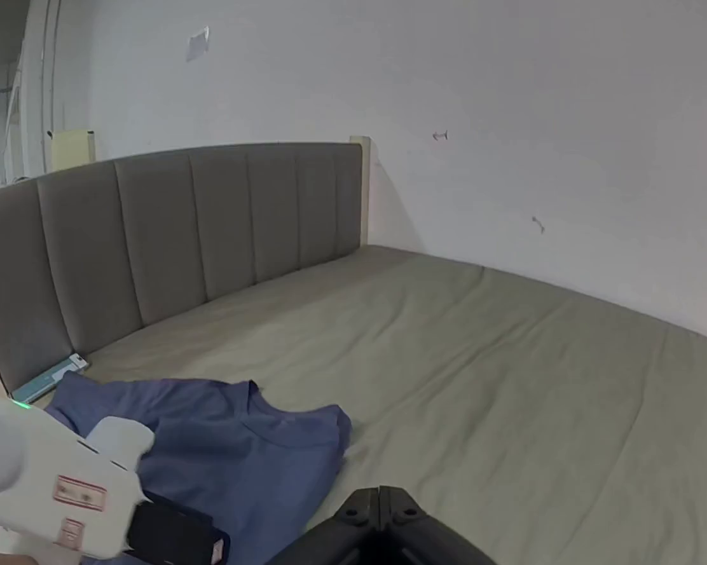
Depth-wise, the spot at (386, 154) exceeds the spot at (302, 306) by 41 cm.
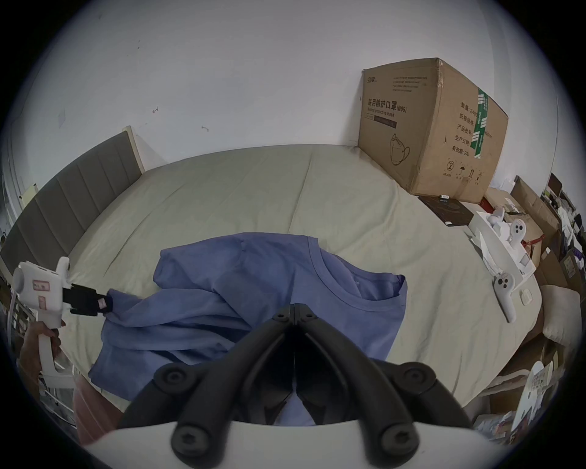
Depth-wise, the spot at (229, 106) exceeds the spot at (151, 324) by 58 cm.
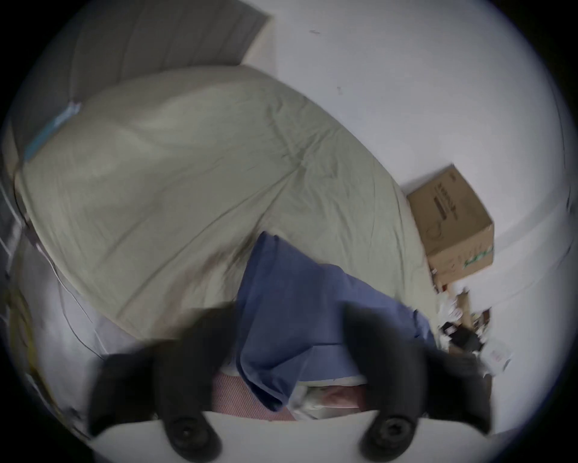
Depth-wise, the spot at (361, 225) exceeds the spot at (221, 261) by 23 cm.
